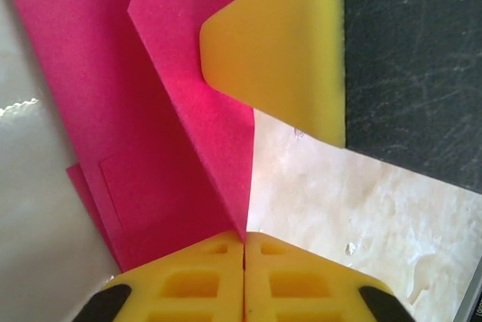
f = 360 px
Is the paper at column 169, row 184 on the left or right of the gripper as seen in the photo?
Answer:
Left, no doubt.
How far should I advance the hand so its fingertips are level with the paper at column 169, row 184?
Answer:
1.7 cm or so.
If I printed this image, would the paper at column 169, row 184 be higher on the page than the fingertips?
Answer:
Yes.
